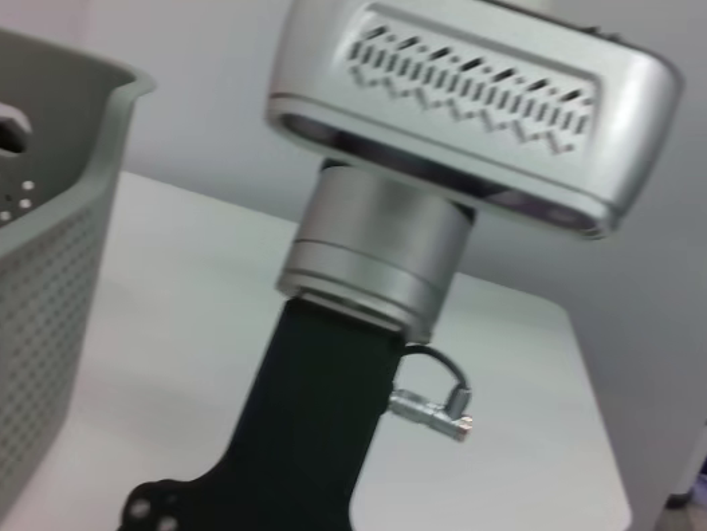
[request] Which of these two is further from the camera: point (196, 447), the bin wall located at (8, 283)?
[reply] Point (196, 447) is further.
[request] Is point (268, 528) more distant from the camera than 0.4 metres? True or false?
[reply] false
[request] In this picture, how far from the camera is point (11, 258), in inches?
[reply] It's 11 inches away.
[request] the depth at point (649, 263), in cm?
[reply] I'd say 90 centimetres.
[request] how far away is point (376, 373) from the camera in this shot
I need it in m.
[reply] About 0.26 metres.
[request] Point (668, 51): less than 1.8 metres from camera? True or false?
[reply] true
